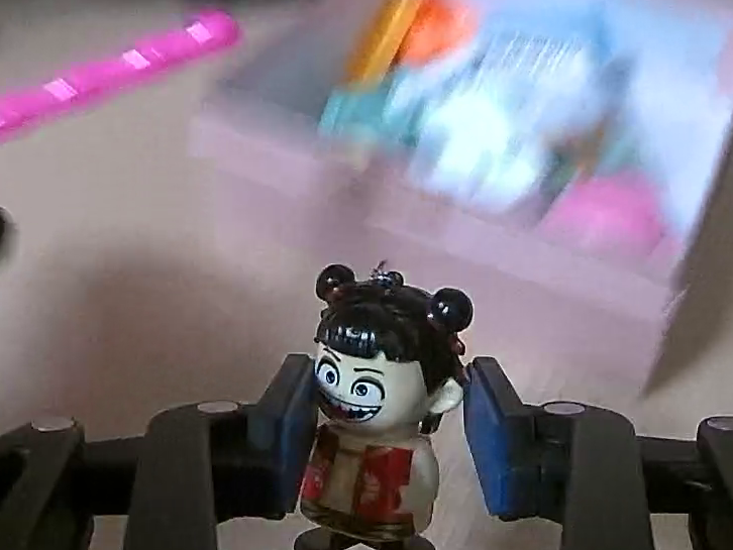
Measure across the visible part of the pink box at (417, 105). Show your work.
True size ≈ 21.2 cm
Edge pixels: (254, 54), (708, 198)
Size in the image = √((708 - 254)² + (198 - 54)²) = 476 px
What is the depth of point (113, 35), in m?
0.462
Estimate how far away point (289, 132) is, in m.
0.270
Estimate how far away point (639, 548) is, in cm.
6.2
